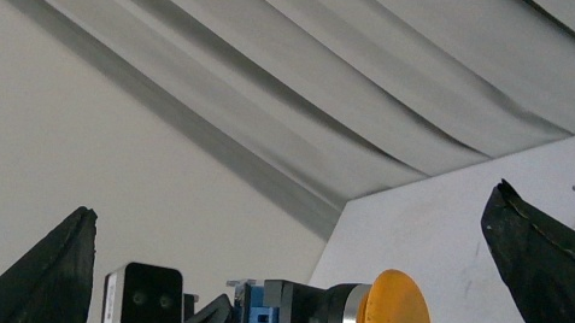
The gap between the jaw tips and the yellow cap @ [393, 317] is about 82 mm.
